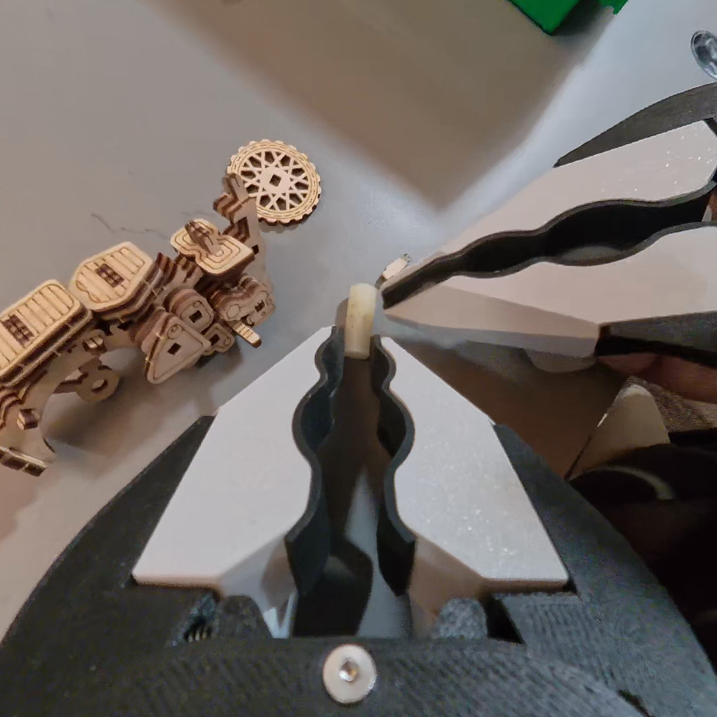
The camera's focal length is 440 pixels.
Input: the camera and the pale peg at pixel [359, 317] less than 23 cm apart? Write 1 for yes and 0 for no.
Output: 1
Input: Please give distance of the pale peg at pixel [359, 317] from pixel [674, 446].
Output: 20.2 cm
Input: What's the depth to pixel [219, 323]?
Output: 12.6 cm
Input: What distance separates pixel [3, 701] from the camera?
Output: 4.9 cm
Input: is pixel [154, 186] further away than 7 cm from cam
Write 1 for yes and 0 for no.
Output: 1
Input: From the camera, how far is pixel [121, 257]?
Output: 10.7 cm
